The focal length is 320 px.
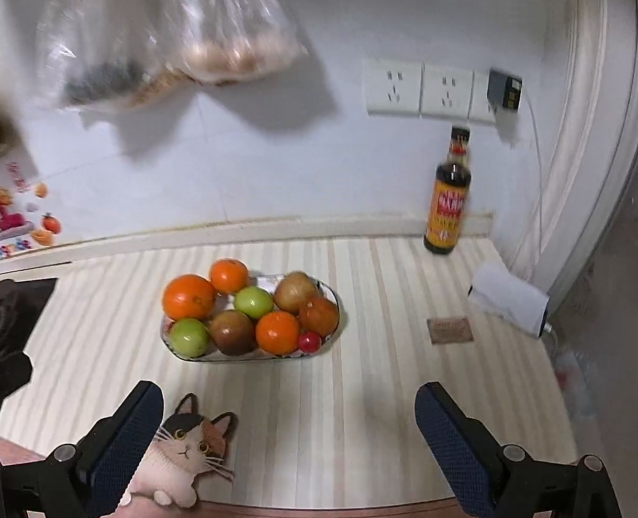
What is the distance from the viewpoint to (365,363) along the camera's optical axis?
44.6cm

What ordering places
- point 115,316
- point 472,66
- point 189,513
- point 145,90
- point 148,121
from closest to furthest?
point 189,513
point 145,90
point 472,66
point 148,121
point 115,316

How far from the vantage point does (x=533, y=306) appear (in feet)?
1.58

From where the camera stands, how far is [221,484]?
1.035 feet

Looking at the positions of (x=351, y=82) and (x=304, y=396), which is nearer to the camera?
(x=304, y=396)

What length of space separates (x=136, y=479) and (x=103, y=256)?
0.53 meters

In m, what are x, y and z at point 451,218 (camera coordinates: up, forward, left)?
(0.077, 0.548, -0.238)

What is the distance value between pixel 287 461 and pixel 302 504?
0.200 feet

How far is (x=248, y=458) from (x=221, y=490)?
57 millimetres

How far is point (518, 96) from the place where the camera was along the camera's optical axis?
0.39 m

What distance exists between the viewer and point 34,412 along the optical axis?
1.155 ft

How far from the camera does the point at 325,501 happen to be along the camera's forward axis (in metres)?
0.30

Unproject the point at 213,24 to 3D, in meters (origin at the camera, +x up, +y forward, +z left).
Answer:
(0.283, 0.295, 0.113)

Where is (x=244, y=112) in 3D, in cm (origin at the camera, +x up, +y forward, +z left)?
(24.2, 47.9, 11.4)

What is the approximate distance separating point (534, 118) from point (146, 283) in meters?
0.82

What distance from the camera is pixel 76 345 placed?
0.47m

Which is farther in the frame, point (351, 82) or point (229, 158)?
point (229, 158)

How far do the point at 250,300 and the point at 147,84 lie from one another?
14.32 inches

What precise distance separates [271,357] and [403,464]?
233 mm

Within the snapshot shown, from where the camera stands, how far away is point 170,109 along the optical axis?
45.9 centimetres

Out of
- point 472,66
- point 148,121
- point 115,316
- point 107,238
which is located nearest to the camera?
point 472,66

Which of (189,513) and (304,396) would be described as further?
(304,396)

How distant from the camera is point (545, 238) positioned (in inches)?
19.56
